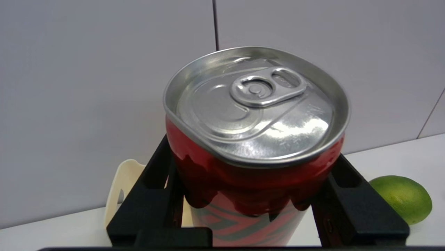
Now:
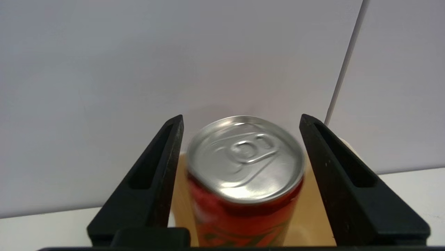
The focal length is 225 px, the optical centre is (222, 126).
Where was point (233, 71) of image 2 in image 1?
[161, 117]
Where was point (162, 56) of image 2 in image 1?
[121, 113]
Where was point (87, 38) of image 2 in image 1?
[81, 107]
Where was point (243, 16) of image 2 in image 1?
[160, 92]
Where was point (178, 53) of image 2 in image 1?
[130, 110]
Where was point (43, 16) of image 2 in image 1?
[60, 99]
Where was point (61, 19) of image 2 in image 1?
[68, 99]
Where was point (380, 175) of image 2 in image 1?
hidden
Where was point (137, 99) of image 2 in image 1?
[108, 136]
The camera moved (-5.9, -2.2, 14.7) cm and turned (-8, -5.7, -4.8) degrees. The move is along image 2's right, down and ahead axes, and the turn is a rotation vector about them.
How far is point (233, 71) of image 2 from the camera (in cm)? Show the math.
Same point in image 1: (161, 117)
Lens distortion: small
With the camera's turn undone = (161, 117) rotated by (8, 5.7, 4.8) degrees = (186, 82)
Parallax in x = 186 - 233 = -47 px
Pixels from centre = 186 - 222 = -36 px
Depth = (focal length * move right - pixels from centre * move ahead) / parallax = (225 * (-5.9) - (-36) * 14.7) / (-47) = (-1327.5 - (-529.2)) / (-47) = -798.3 / (-47) = 17.0 cm
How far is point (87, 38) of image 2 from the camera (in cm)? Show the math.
Same point in image 1: (81, 107)
Lens distortion: small
With the camera's turn undone = (81, 107) rotated by (8, 5.7, 4.8) degrees = (111, 66)
Parallax in y = 66 - 38 = 28 px
Pixels from centre = 66 - 126 = -60 px
Depth = (focal length * move down - pixels from centre * move ahead) / parallax = (225 * (-2.2) - (-60) * 14.7) / 28 = (-495 - (-882)) / 28 = 387 / 28 = 13.8 cm
